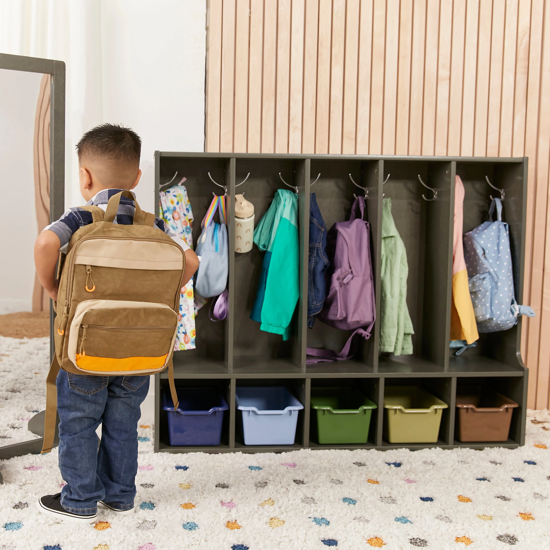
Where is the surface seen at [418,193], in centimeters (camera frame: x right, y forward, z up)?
(81, 300, 46)

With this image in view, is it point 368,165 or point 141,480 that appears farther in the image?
point 368,165

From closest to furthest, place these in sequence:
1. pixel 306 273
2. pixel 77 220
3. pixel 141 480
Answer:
pixel 77 220 < pixel 141 480 < pixel 306 273

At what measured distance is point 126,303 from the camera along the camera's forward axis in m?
1.58

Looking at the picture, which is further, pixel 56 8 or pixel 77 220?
pixel 56 8

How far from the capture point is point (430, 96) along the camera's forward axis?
300cm

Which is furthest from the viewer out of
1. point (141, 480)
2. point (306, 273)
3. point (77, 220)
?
point (306, 273)

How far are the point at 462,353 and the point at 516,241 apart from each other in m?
0.72

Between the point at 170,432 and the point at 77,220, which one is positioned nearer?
the point at 77,220

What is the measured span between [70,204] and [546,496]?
264 centimetres

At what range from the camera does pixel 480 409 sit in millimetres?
2662

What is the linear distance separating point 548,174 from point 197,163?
201cm

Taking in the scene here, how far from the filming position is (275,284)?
8.66ft

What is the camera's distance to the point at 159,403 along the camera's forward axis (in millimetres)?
2549

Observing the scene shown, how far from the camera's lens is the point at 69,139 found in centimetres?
281

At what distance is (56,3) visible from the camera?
2744 millimetres

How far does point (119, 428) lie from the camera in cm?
180

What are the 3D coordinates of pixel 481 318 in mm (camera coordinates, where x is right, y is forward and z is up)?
(1074, 2748, -225)

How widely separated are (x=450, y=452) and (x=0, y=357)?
84.0 inches

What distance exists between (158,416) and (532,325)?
2.19 meters

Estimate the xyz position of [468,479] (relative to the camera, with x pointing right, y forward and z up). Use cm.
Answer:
(84, 229, -88)

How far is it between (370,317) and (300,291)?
1.22ft

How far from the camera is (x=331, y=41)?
293 cm
